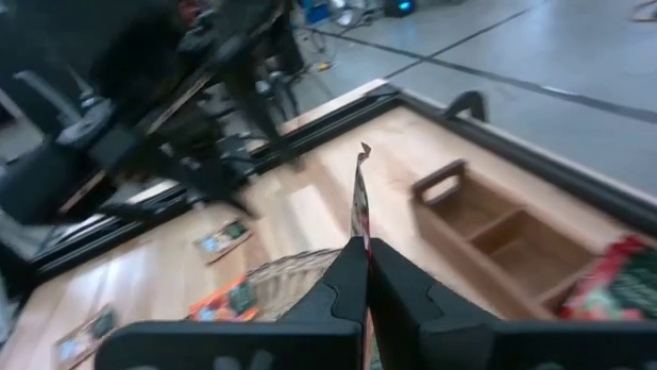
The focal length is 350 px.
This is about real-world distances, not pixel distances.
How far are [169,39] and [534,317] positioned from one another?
28.6 centimetres

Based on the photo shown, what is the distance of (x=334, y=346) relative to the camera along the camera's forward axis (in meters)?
0.04

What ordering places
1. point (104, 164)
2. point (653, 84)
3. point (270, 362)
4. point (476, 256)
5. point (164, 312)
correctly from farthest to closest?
point (653, 84), point (164, 312), point (476, 256), point (104, 164), point (270, 362)

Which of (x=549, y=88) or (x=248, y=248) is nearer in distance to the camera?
(x=248, y=248)

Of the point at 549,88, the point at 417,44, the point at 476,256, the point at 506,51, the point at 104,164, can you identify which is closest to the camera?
the point at 104,164

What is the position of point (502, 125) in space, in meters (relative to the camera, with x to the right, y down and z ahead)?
(0.966, -0.327, 1.899)

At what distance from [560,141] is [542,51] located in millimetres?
1173

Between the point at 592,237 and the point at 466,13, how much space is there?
13.269 feet

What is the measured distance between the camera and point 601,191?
0.33m

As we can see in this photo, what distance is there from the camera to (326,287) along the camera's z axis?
7.2 cm

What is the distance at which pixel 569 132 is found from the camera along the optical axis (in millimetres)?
1665

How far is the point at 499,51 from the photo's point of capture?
2661 mm

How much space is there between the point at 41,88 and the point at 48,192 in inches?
127.45

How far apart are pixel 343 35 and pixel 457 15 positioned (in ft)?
4.79

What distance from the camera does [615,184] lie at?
0.33 metres

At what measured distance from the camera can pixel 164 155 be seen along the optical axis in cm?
17.9

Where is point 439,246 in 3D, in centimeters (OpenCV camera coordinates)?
(11.1, 6.1, 34.2)

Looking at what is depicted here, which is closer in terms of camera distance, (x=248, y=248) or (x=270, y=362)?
(x=270, y=362)

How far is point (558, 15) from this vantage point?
2.84 metres

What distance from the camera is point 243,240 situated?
0.48m

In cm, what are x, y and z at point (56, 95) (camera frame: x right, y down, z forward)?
(-208.9, -69.1, 266.1)

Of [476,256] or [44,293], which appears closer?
[476,256]

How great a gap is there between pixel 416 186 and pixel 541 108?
76.24 inches
